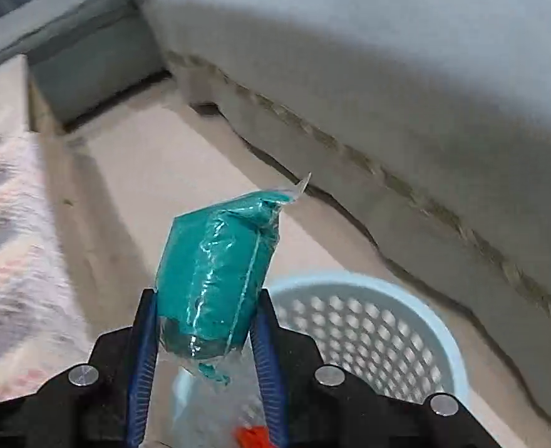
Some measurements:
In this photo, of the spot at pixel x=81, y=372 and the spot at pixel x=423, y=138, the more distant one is the spot at pixel x=423, y=138.
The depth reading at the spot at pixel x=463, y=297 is fifty-four centimetres.
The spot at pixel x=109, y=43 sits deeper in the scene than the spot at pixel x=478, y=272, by sixty-four centimetres.
